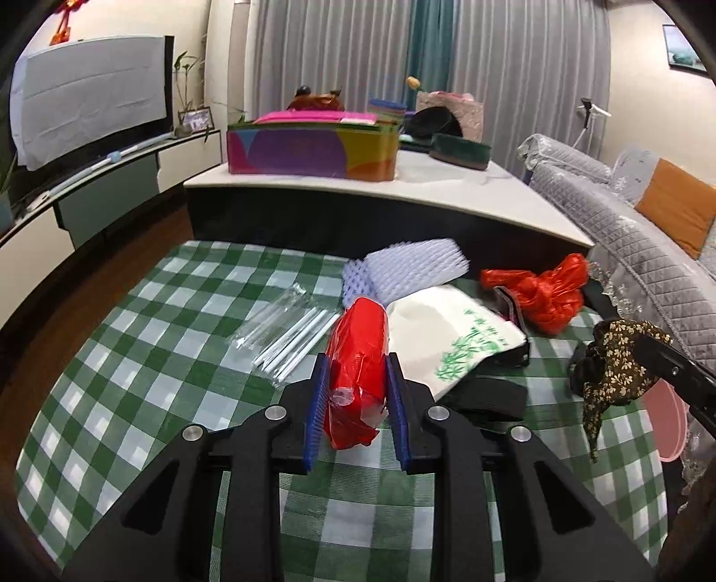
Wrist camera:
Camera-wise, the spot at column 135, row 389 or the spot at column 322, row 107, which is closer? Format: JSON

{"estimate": "spot at column 135, row 389"}

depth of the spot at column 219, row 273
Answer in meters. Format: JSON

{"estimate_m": 0.326}

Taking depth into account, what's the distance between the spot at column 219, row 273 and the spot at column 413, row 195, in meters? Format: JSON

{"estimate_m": 0.261}

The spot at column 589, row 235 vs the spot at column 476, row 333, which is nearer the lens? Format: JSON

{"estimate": "spot at column 476, row 333"}

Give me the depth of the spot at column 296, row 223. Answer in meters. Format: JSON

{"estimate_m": 0.339}

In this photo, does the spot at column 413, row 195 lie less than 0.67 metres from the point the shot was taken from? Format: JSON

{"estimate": true}

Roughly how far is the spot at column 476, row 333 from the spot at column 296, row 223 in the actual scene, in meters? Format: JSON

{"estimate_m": 0.252}

